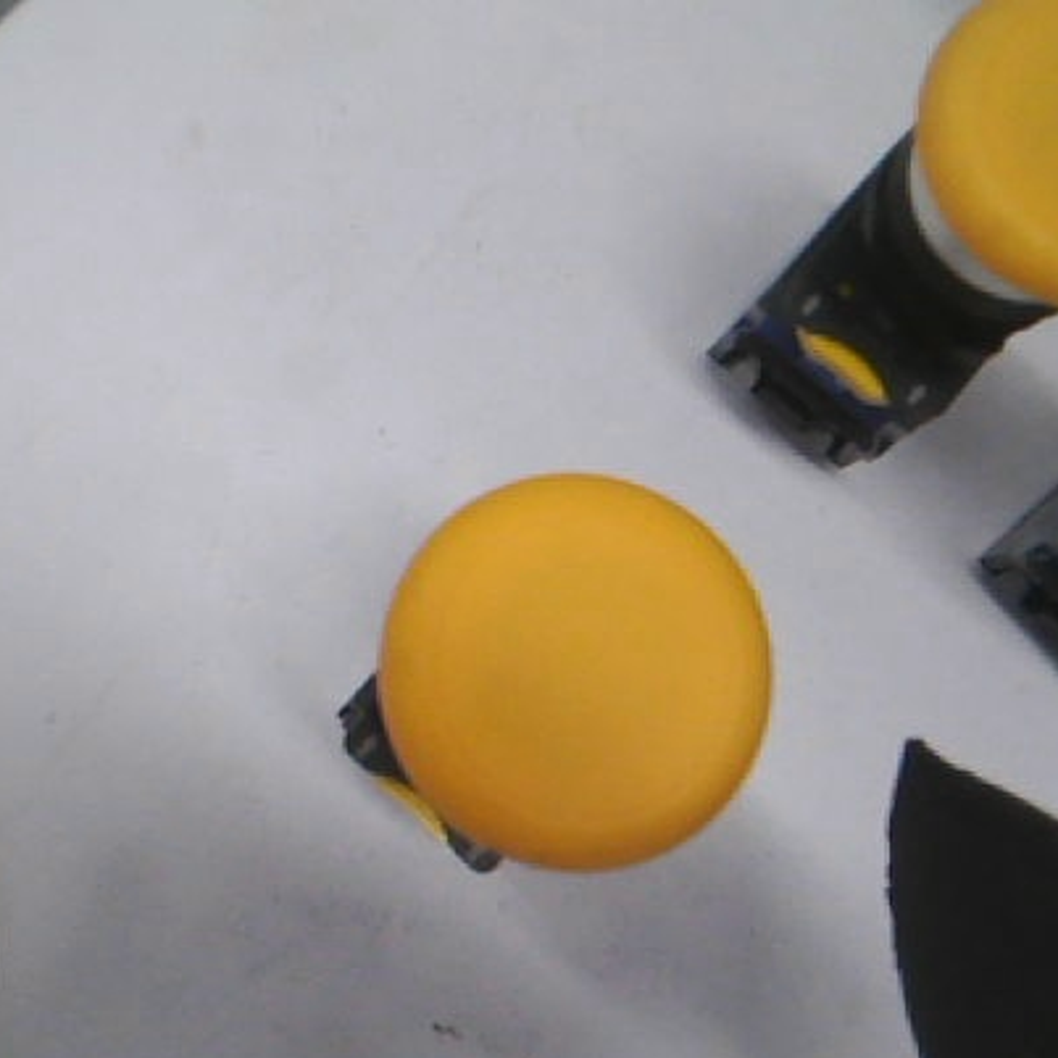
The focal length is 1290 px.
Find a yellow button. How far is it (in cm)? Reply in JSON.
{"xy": [577, 677], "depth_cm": 12.2}
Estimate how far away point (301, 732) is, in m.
0.194
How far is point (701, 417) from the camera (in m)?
0.207
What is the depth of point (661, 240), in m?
0.212
